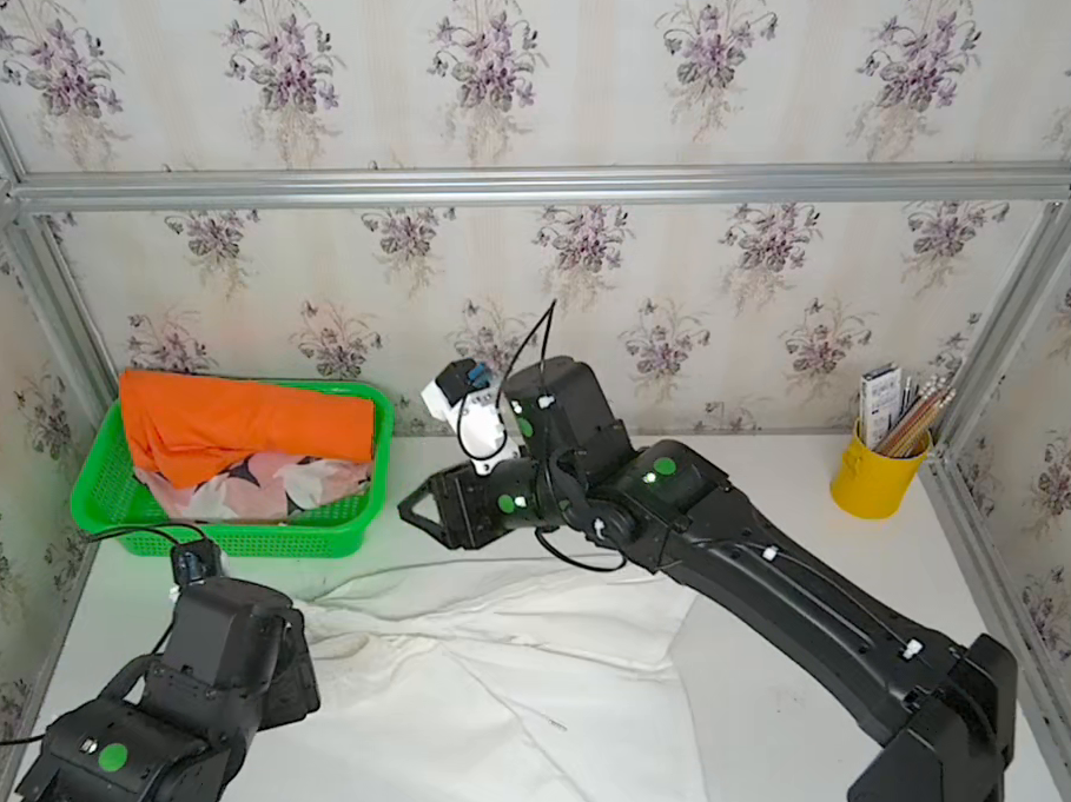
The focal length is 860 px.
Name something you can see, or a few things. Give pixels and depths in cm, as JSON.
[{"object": "orange shorts", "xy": [182, 429], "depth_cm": 110.0}, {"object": "pencils in cup", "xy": [898, 412], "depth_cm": 108.8}]
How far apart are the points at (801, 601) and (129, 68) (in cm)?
85.2
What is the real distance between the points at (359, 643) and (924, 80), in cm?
85.3
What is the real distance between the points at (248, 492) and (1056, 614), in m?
1.022
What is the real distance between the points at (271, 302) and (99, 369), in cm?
24.8
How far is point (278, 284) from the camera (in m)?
1.095
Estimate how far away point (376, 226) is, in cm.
104.4
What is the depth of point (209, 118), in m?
0.935
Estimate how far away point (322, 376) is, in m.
1.196
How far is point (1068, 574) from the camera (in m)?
1.048
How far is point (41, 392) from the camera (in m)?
1.066
